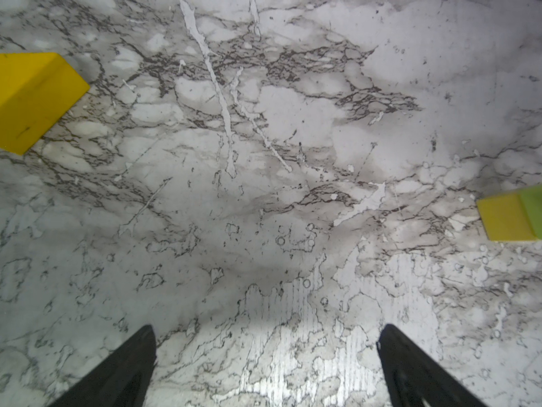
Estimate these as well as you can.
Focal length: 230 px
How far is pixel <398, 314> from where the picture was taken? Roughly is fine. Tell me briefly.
The camera is 6 inches from pixel <398, 314>.
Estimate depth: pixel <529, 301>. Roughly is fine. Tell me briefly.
Pixel <529, 301> sits about 7 inches away.
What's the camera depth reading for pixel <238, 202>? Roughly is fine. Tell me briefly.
It's roughly 6 inches from the lens.
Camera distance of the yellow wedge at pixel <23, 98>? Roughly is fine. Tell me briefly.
Roughly 5 inches.
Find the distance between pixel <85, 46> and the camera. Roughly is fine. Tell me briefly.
Its depth is about 6 inches.
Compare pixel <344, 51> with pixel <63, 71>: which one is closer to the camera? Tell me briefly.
Pixel <63, 71>, I think.
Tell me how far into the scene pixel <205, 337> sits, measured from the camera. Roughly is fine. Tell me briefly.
The depth is 5 inches.
